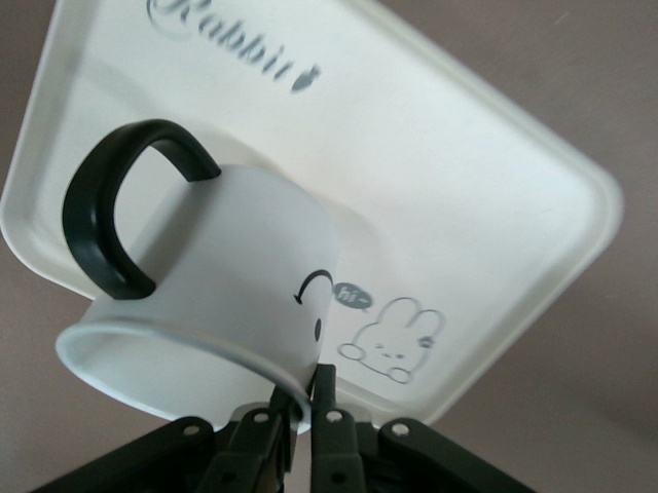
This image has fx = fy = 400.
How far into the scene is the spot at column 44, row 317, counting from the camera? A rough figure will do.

Roughly 0.26 m.

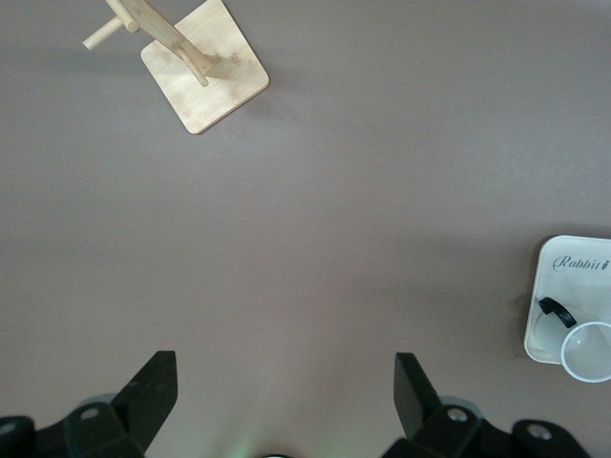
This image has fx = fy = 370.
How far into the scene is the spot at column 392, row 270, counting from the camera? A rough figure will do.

Roughly 0.63 m.

